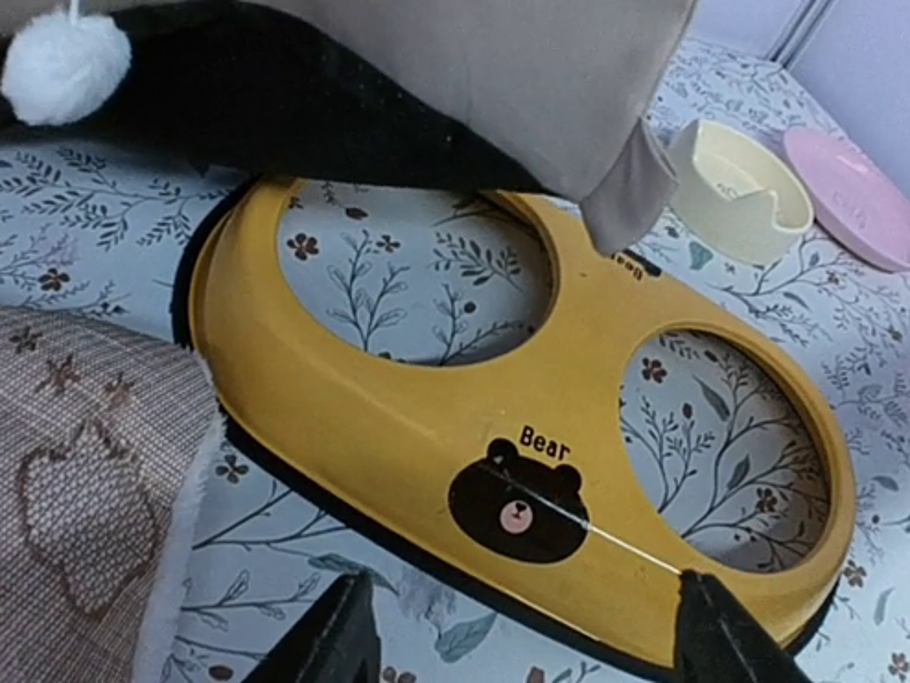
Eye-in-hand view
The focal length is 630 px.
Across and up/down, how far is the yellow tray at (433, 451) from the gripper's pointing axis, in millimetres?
To line the gripper up with the yellow tray at (433, 451) in its own frame, it should move 33 mm to the left and 60 mm down.
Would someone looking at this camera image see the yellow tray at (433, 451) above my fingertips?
Yes.
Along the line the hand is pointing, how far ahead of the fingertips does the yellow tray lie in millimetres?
Along the tool axis, the yellow tray sits beyond the tool tip by 110 mm.
